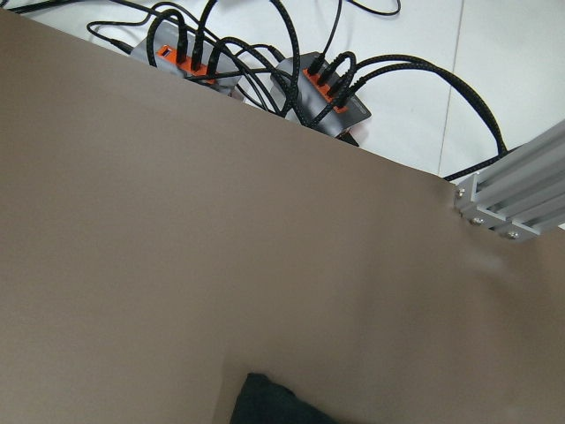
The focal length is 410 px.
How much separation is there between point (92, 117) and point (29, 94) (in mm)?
45

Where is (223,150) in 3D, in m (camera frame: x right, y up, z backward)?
(-0.045, 0.048, -0.310)

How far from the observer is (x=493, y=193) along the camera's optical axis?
302mm

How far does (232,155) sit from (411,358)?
0.196 meters

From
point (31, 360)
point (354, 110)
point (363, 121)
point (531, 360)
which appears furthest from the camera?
point (363, 121)

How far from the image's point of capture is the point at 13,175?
0.873ft

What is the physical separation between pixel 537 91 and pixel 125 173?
0.523 meters

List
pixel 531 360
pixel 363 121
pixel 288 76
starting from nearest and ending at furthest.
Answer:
pixel 531 360, pixel 288 76, pixel 363 121

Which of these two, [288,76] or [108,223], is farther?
[288,76]

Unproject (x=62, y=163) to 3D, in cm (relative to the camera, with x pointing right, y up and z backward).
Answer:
(-14.9, 3.4, -27.7)

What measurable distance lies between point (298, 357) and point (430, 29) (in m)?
0.453

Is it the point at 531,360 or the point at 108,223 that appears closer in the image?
the point at 108,223

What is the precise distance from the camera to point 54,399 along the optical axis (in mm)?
230

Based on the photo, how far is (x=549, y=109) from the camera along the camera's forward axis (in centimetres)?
52.7

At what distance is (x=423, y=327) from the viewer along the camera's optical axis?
300 millimetres

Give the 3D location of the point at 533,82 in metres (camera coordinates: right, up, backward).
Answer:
(0.330, 0.174, -0.538)

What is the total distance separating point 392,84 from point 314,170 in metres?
0.218

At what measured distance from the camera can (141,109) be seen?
12.00 inches

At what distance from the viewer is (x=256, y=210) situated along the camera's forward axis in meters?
0.299

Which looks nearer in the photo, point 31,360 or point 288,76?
point 31,360

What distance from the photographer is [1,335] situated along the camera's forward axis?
0.768 feet

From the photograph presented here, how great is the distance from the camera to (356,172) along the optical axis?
0.331 meters

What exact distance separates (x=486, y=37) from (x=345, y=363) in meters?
0.490
